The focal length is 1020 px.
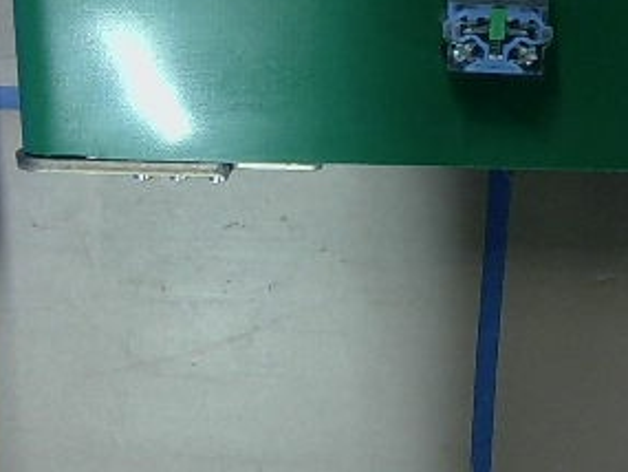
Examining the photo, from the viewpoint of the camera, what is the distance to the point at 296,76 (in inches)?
14.67

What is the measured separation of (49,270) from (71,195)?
0.123 ft

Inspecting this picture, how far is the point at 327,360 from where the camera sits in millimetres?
483

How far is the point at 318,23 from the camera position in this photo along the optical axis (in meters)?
0.366

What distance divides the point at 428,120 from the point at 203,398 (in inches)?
7.61

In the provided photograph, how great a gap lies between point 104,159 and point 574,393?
0.242 m

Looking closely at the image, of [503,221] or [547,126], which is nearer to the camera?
[547,126]

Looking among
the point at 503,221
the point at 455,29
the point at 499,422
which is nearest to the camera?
the point at 455,29

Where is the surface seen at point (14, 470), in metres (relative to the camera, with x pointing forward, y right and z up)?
(0.513, -0.142, -0.111)

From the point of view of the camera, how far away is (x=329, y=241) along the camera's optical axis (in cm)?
46.5

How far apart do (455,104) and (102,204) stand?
0.586ft

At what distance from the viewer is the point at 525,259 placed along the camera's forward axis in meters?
0.460

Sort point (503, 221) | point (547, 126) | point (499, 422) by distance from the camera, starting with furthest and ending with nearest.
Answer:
point (499, 422), point (503, 221), point (547, 126)

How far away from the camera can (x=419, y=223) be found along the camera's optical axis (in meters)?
0.459

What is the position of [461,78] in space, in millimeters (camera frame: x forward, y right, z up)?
(367, 54, 57)

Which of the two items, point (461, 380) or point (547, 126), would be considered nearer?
point (547, 126)

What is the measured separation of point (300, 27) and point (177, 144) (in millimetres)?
64

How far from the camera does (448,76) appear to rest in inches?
14.46

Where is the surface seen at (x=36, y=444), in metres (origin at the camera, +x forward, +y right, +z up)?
(0.508, -0.131, -0.098)

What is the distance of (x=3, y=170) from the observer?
467 mm

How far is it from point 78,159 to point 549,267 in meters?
0.212

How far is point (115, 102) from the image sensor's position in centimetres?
38.1
